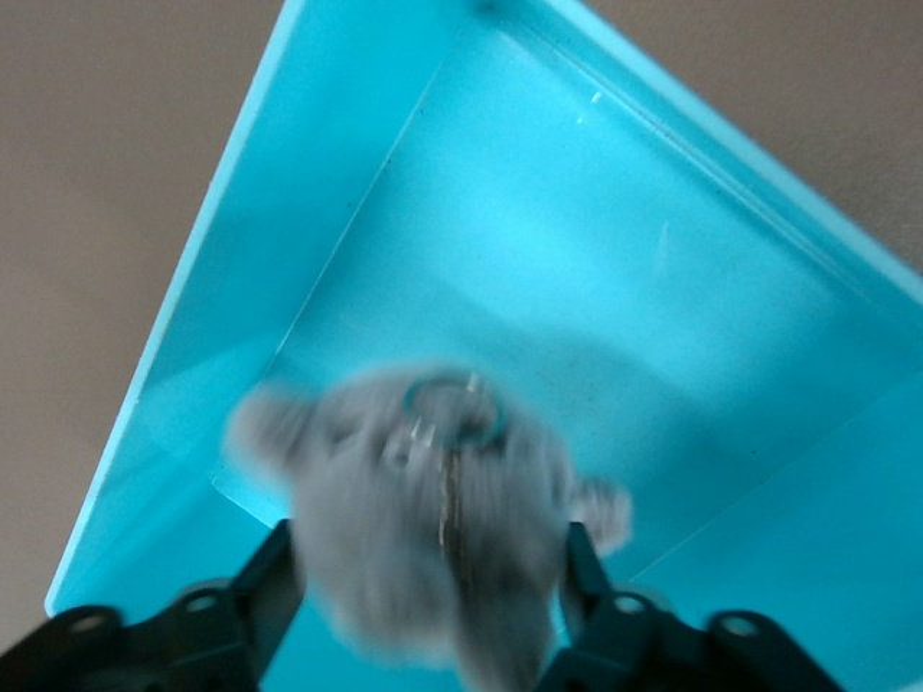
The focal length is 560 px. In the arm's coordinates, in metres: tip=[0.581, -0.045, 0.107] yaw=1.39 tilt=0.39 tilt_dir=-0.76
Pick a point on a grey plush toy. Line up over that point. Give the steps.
Grey plush toy: pixel (426, 541)
Where the gripper would land: (430, 563)
Offset right in the picture ≈ 0.003 m
Offset up in the picture ≈ 0.019 m
Picture right, in the arm's axes = (cos(yaw), sin(yaw)) = (cos(1.39), sin(1.39)) = (0.180, 0.984)
Picture up, in the arm's axes = (-sin(yaw), cos(yaw)) = (-0.984, 0.180)
Move = offset right × picture right + offset up × picture up = 0.003 × (0.180, 0.984) + 0.019 × (-0.984, 0.180) = (-0.018, 0.006) m
Target = tip + move = (0.581, -0.045) + (-0.018, 0.006) = (0.563, -0.039) m
Distance to move = √((-0.018)² + 0.006²) = 0.019 m
Lined up to begin with (within 0.02 m)? 0.019 < 0.02, so yes
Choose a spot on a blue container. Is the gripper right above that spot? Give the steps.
Blue container: pixel (218, 276)
Where the gripper would land: (430, 563)
Offset right in the picture ≈ -0.071 m
Offset up in the picture ≈ 0.077 m
Picture right, in the arm's axes = (cos(yaw), sin(yaw)) = (cos(1.39), sin(1.39)) = (0.180, 0.984)
Picture up, in the arm's axes = (-sin(yaw), cos(yaw)) = (-0.984, 0.180)
Move = offset right × picture right + offset up × picture up = -0.071 × (0.180, 0.984) + 0.077 × (-0.984, 0.180) = (-0.089, -0.056) m
Target = tip + move = (0.581, -0.045) + (-0.089, -0.056) = (0.492, -0.101) m
Distance to move = √((-0.089)² + (-0.056)²) = 0.105 m
Lined up (within 0.02 m)? 0.105 ≥ 0.02, so no
